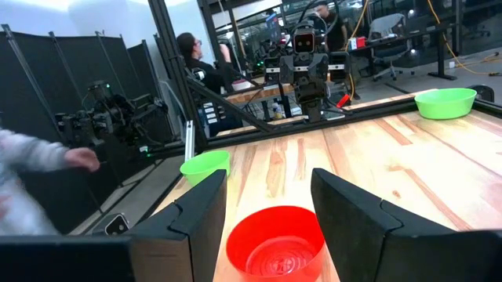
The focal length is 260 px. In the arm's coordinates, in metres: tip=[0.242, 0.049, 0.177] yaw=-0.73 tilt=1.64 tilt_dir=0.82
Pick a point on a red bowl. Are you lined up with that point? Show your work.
Red bowl: at (274, 243)
Where the gripper would land if lowered straight down: below the picture
Gap right in the picture ≈ -0.031 m
Gap up in the picture ≈ 0.199 m
Picture right, in the arm's axes = (cos(yaw), sin(yaw)) = (cos(-0.73), sin(-0.73)) = (0.745, -0.667)
Picture up, in the arm's axes = (-sin(yaw), cos(yaw)) = (0.667, 0.745)
Move = gap right · picture right + gap up · picture up = -0.031 · (0.745, -0.667) + 0.199 · (0.667, 0.745) = (0.110, 0.169) m
New position = tip + move = (0.242, 0.049) + (0.110, 0.169) = (0.352, 0.218) m
Length of the move = √(0.110² + 0.169²) = 0.202 m
Lined up (within 0.02 m)? 0.202 ≥ 0.02, so no
